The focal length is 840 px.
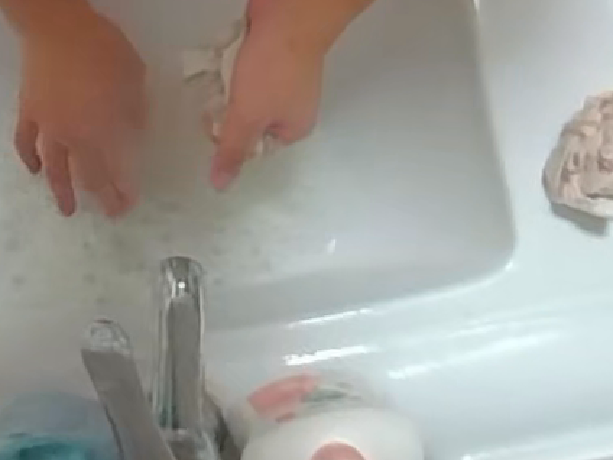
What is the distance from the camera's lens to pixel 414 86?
0.644 metres

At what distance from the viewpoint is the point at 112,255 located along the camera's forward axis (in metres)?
0.669

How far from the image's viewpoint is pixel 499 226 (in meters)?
0.609

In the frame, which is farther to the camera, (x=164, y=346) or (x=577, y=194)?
(x=577, y=194)

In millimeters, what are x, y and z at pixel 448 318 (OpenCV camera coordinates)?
(91, 55, 583)

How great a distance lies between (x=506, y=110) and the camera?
61.3cm

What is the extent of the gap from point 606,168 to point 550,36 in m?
0.108

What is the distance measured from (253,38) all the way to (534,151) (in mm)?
218

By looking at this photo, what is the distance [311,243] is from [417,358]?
5.48 inches

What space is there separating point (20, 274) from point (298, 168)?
0.764 ft

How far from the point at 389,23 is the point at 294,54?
156 mm

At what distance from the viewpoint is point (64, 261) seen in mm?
656

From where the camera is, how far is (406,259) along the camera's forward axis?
0.645 meters

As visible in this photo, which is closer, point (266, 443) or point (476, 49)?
point (266, 443)

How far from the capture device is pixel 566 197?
580 mm

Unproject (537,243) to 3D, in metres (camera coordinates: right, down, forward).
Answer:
(0.153, 0.006, 0.602)

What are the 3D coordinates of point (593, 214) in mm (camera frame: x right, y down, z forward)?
(187, -13, 590)

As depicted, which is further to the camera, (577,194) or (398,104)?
(398,104)

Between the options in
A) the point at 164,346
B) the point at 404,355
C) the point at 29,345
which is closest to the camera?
the point at 164,346

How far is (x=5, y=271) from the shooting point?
637mm

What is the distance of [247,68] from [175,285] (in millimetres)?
155

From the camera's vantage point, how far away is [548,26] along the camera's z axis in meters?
0.606

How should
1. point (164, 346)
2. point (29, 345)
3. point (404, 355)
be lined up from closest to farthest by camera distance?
point (164, 346)
point (404, 355)
point (29, 345)
